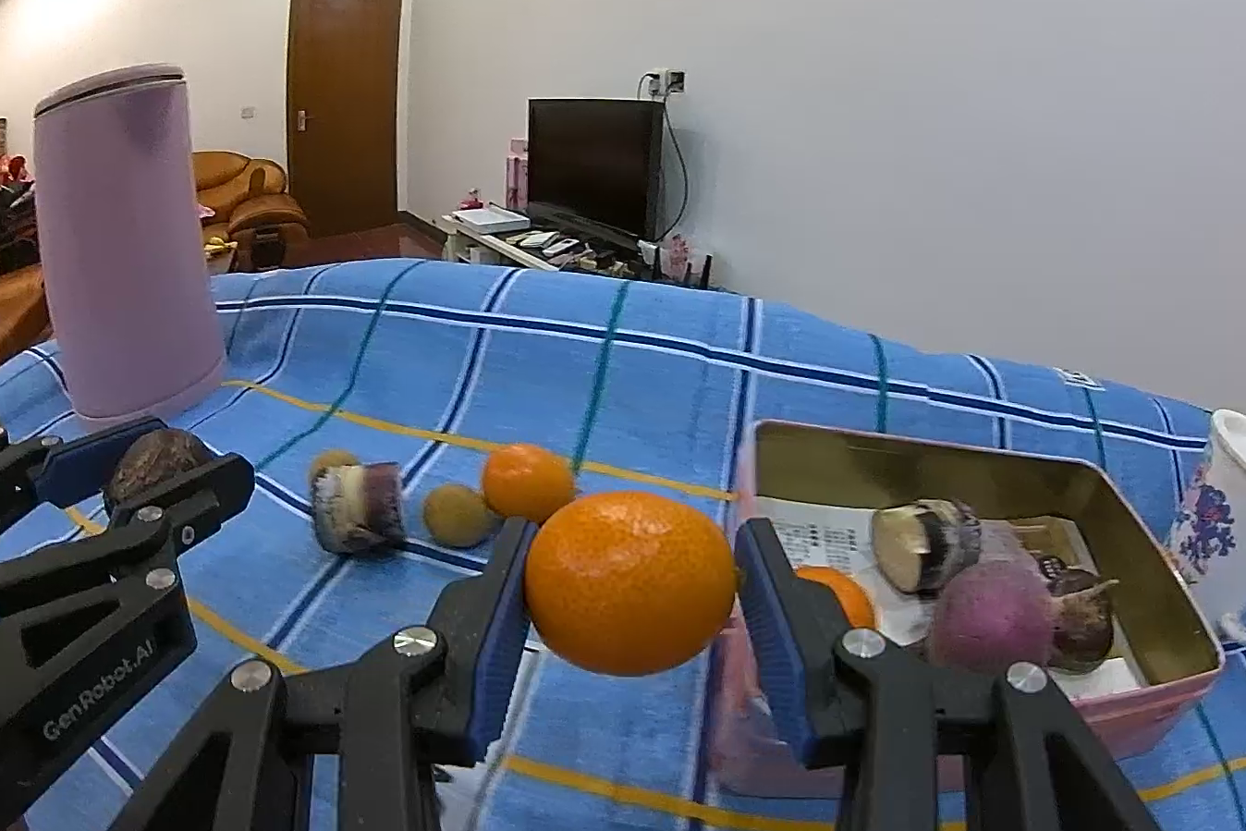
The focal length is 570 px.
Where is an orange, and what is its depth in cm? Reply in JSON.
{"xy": [629, 579], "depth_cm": 9.3}
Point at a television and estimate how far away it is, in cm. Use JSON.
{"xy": [593, 152], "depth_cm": 184.3}
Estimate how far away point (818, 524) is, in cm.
25.4
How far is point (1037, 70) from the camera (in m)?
0.82
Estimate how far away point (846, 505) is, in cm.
26.5
